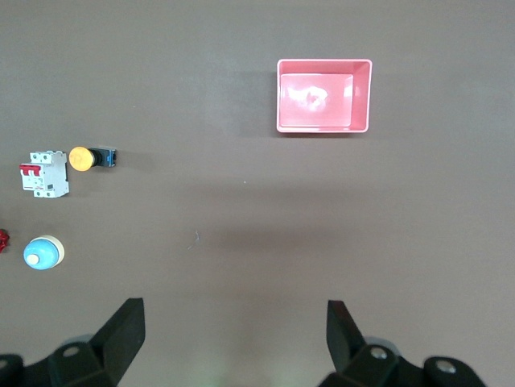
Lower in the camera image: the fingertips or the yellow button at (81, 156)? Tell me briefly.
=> The fingertips are lower in the camera image.
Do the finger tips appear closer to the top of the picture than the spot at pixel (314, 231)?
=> No.
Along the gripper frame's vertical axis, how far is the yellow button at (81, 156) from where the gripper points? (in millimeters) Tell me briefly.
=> It's 81 mm up in the gripper's frame.
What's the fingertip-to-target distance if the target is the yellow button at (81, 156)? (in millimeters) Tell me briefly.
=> About 444 mm straight-line.
